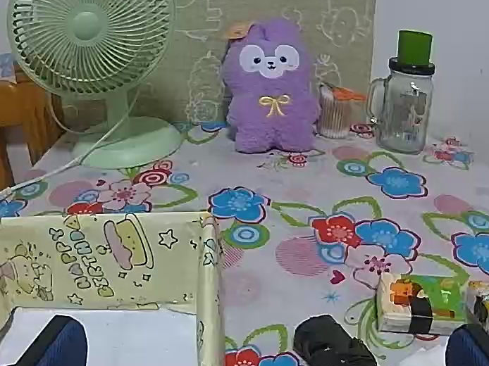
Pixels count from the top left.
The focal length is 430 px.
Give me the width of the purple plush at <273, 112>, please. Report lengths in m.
0.121 m.
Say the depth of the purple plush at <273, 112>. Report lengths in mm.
623 mm.
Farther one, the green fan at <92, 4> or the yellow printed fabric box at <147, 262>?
The green fan.
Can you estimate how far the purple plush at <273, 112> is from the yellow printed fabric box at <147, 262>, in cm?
36.6 cm.
